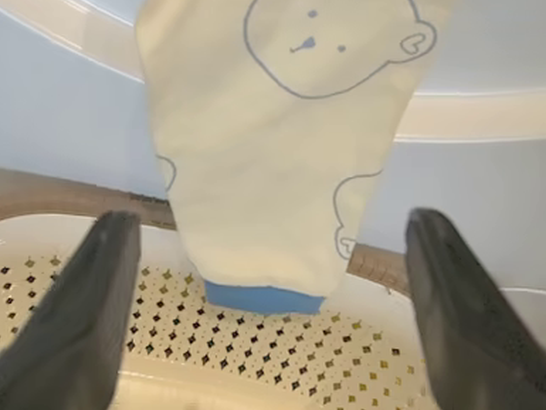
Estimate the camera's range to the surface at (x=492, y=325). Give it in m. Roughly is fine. About 0.08 meters.
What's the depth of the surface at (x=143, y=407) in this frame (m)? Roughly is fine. 0.45 meters.
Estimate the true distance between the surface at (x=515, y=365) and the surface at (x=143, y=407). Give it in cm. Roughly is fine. About 41 centimeters apart.
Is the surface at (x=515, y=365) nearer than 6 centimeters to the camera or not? no
